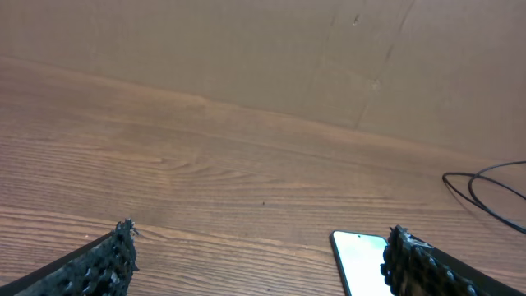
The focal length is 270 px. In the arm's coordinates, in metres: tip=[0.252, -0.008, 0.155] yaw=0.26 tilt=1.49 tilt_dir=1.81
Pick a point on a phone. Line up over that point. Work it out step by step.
Phone: pixel (358, 247)
Spot straight below the gripper: below the image
Gap right in the image: about 0.159 m
Gap up in the image: about 0.149 m
Image right, in the arm's axes = (cos(yaw), sin(yaw)) = (cos(0.26), sin(0.26)) = (0.966, 0.257)
Image up, in the arm's axes = (-sin(yaw), cos(yaw)) = (-0.257, 0.966)
Move = gap right * image right + gap up * image up = 0.159 * (0.966, 0.257) + 0.149 * (-0.257, 0.966) = (0.115, 0.185) m
New position = tip + move = (0.252, -0.008) + (0.115, 0.185) = (0.367, 0.177) m
Distance to move = sqrt(0.115^2 + 0.185^2) = 0.218 m
Lined up before moving (within 0.02 m)? 0.218 >= 0.02, so no
